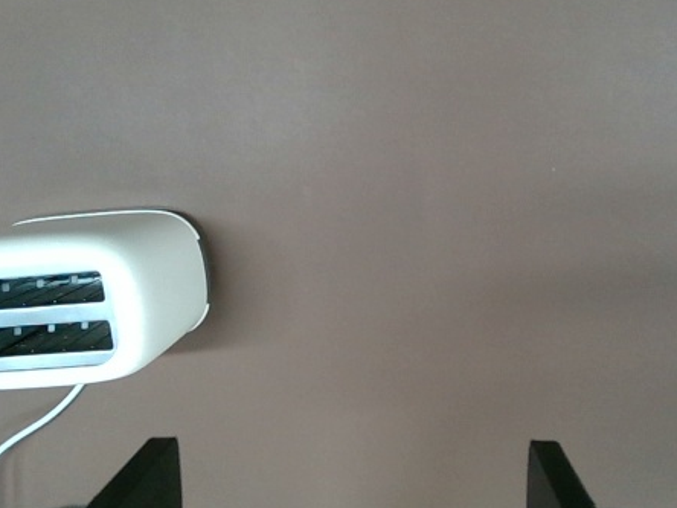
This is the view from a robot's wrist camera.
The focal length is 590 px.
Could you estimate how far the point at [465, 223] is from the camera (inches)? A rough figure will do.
Approximately 24 inches.
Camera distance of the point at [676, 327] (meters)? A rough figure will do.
Approximately 0.61 meters.
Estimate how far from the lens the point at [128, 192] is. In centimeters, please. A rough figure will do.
Approximately 65 centimeters.
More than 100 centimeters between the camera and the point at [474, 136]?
No.
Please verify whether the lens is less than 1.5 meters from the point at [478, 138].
Yes.
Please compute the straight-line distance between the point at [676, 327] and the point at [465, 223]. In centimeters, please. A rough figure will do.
Approximately 26 centimeters.
